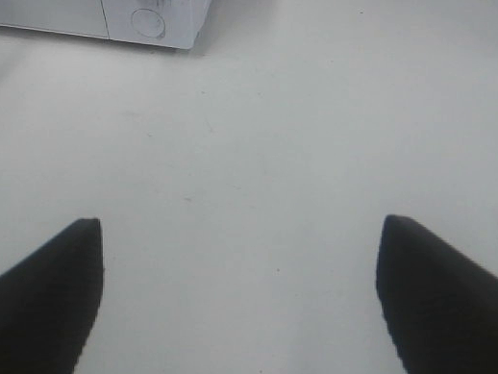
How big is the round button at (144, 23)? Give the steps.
Real span ≈ 3.5 cm
Opposite edges: (132, 23), (164, 23)
Span in pixels = 164 − 132 = 32 px
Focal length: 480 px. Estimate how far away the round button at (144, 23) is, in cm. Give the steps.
Depth = focal length × real span ÷ span in pixels = 480 × 3.5 ÷ 32 = 52.5 cm
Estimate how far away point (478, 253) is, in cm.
39.2
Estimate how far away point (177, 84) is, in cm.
50.8
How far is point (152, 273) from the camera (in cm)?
37.0
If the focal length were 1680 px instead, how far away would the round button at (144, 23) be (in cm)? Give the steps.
Depth = focal length × real span ÷ span in pixels = 1680 × 3.5 ÷ 32 = 183.8 cm
